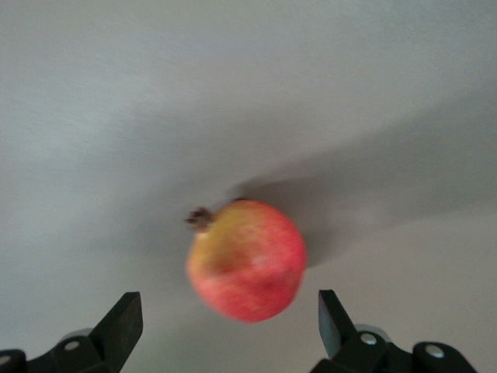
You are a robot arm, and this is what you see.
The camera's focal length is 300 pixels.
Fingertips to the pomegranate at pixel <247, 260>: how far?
roughly 2.2 cm
